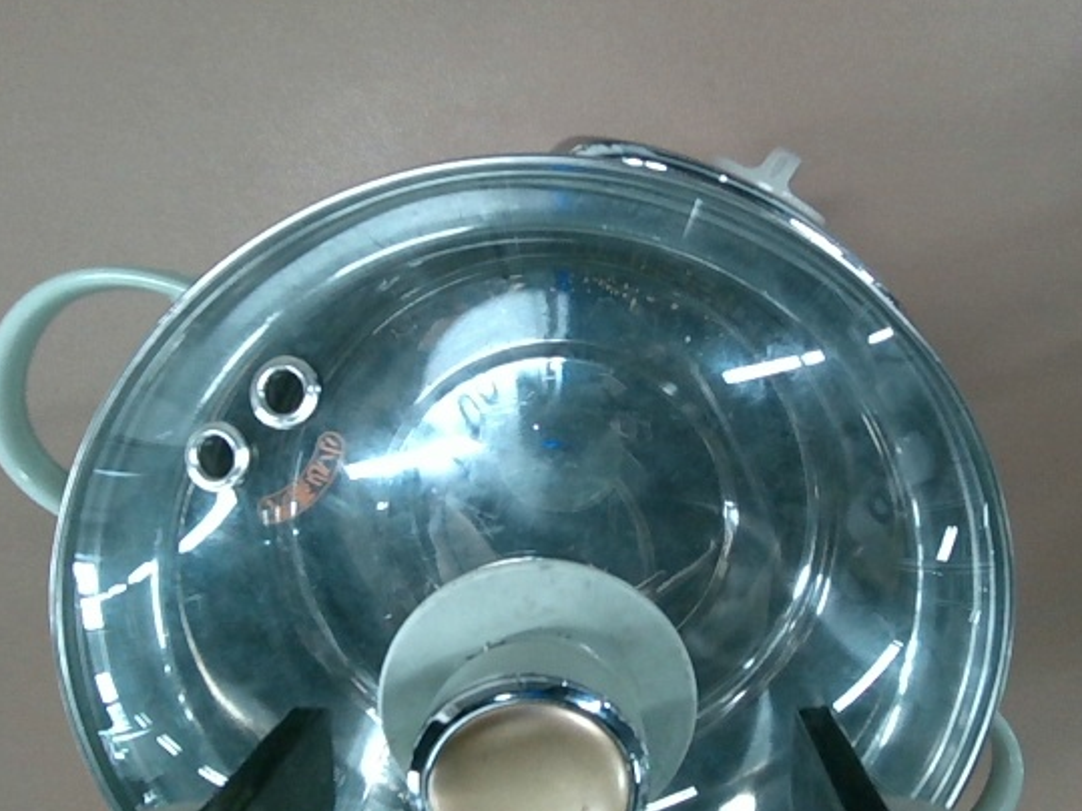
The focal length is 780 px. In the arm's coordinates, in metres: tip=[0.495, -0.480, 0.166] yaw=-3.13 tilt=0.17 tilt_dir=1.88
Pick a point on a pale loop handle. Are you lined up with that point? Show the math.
Pale loop handle: pixel (5, 386)
Where the gripper would land: (563, 724)
Offset right in the picture ≈ -0.130 m
Offset up in the picture ≈ 0.069 m
Picture right, in the arm's axes = (cos(yaw), sin(yaw)) = (cos(-3.13), sin(-3.13)) = (-1.000, -0.012)
Picture up, in the arm's axes = (-sin(yaw), cos(yaw)) = (0.012, -1.000)
Move = offset right × picture right + offset up × picture up = -0.130 × (-1.000, -0.012) + 0.069 × (0.012, -1.000) = (0.131, -0.067) m
Target = tip + move = (0.495, -0.480) + (0.131, -0.067) = (0.626, -0.547) m
Length of the move = √(0.131² + (-0.067)²) = 0.147 m
Lined up (within 0.02 m)? 0.147 ≥ 0.02, so no
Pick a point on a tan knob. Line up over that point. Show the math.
Tan knob: pixel (526, 793)
Where the gripper would land: (563, 724)
Offset right in the picture ≈ -0.006 m
Offset up in the picture ≈ 0.001 m
Picture right, in the arm's axes = (cos(yaw), sin(yaw)) = (cos(-3.13), sin(-3.13)) = (-1.000, -0.012)
Picture up, in the arm's axes = (-sin(yaw), cos(yaw)) = (0.012, -1.000)
Move = offset right × picture right + offset up × picture up = -0.006 × (-1.000, -0.012) + 0.001 × (0.012, -1.000) = (0.006, -0.001) m
Target = tip + move = (0.495, -0.480) + (0.006, -0.001) = (0.501, -0.481) m
Length of the move = √(0.006² + (-0.001)²) = 0.006 m
Lined up before the move (within 0.02 m)? 0.006 < 0.02, so yes
